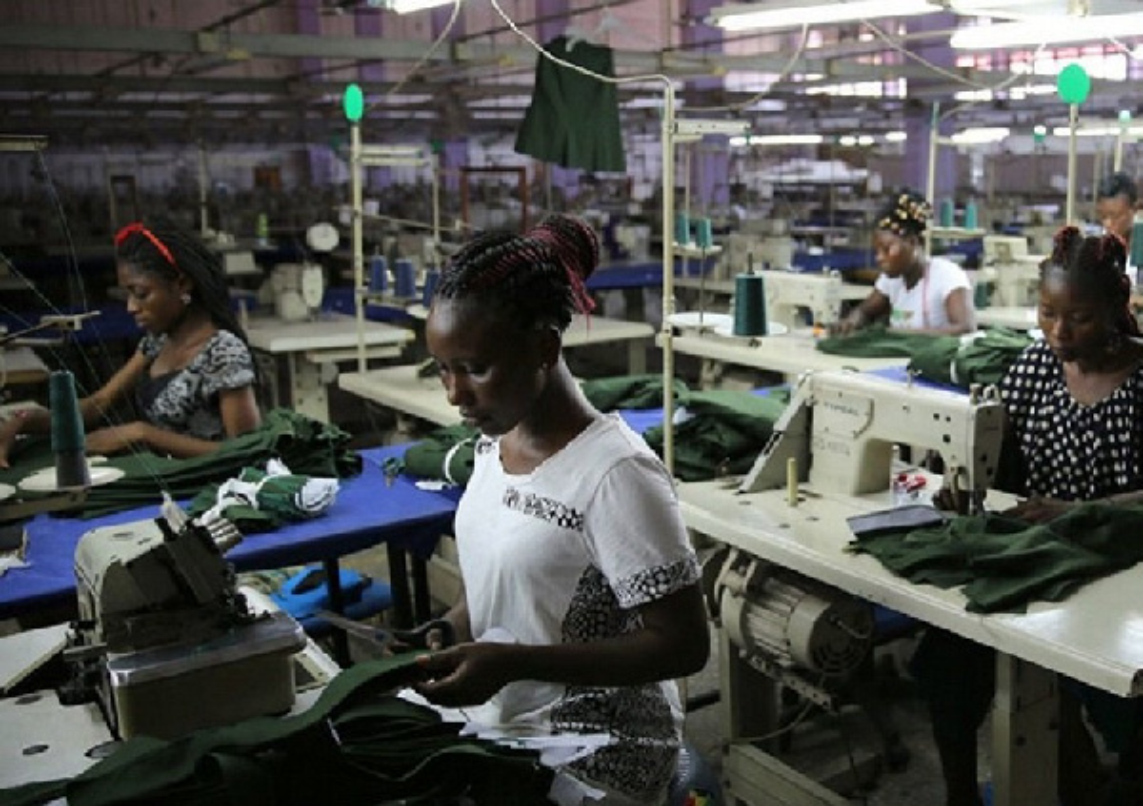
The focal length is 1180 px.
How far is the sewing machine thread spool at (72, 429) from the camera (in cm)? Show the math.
Endpoints: (60, 370), (74, 487)
Actual size ≈ 23.7 cm
Size in the image = √((74 - 60)² + (487 - 370)²) = 118 px
Depth = focal length × actual size / size in the image = 1180 × 23.7 / 118 = 237.0 cm
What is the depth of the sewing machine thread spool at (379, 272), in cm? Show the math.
Endpoints: (378, 255), (377, 294)
Actual size ≈ 19.0 cm
Size in the image = √((378 - 377)² + (294 - 255)²) = 39 px
Depth = focal length × actual size / size in the image = 1180 × 19.0 / 39 = 574.9 cm
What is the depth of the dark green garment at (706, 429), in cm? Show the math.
Endpoints: (644, 434), (772, 434)
Actual size ≈ 33.9 cm
Size in the image = 772 - 644 = 128 px
Depth = focal length × actual size / size in the image = 1180 × 33.9 / 128 = 312.5 cm
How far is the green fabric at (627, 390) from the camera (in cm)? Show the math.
Endpoints: (585, 394), (689, 388)
Actual size ≈ 34.8 cm
Size in the image = √((689 - 585)² + (394 - 388)²) = 104 px
Depth = focal length × actual size / size in the image = 1180 × 34.8 / 104 = 394.8 cm
